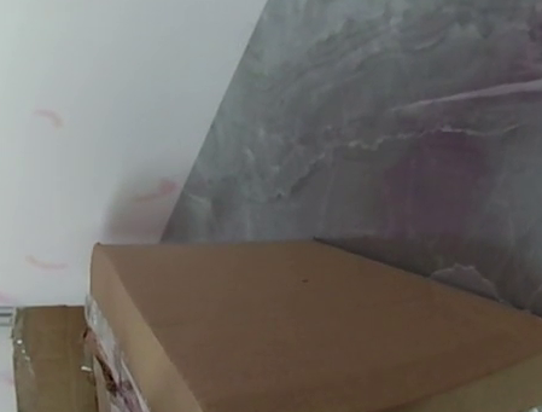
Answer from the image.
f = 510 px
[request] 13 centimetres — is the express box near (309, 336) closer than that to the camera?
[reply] No
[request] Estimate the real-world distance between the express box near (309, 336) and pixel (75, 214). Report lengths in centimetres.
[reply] 59.0 centimetres
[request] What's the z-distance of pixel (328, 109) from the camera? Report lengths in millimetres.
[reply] I'd estimate 372 millimetres.
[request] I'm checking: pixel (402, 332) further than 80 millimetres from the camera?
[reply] Yes
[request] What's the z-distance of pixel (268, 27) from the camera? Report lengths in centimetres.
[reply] Estimated at 45.7 centimetres.
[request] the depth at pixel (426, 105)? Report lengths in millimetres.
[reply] About 278 millimetres from the camera.
